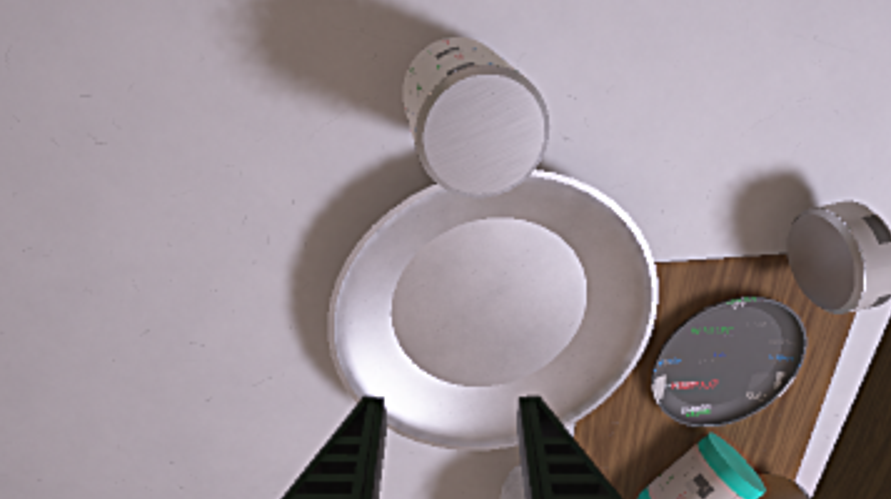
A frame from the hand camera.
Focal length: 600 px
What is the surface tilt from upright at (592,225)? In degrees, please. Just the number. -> 64
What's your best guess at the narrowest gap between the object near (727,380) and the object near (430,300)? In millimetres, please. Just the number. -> 34
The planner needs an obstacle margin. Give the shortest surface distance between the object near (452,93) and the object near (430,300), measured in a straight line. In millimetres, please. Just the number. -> 12
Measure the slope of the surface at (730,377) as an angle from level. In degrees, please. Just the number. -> 0
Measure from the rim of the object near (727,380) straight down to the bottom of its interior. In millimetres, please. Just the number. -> 12
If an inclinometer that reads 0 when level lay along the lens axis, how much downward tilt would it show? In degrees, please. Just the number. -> 62
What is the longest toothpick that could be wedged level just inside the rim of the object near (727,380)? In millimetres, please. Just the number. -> 141
